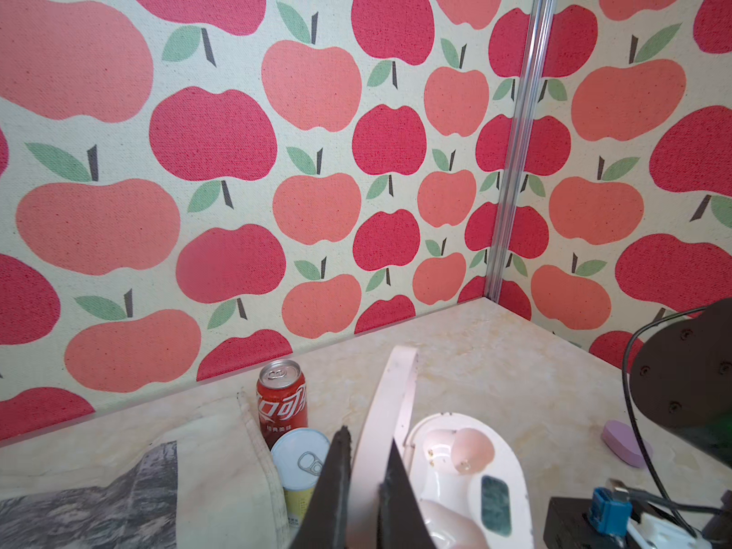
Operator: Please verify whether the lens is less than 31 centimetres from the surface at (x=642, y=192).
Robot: No.
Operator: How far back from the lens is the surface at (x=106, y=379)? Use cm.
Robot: About 50.8 centimetres.
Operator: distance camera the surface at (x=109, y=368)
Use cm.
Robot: About 50.6 centimetres.
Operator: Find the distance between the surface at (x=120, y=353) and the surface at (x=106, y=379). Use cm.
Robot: About 4.6 centimetres.
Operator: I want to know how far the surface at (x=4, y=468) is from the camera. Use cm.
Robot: About 40.2 centimetres.
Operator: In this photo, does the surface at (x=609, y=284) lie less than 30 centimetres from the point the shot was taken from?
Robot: No.
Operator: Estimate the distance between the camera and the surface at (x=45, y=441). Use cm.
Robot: About 43.8 centimetres.
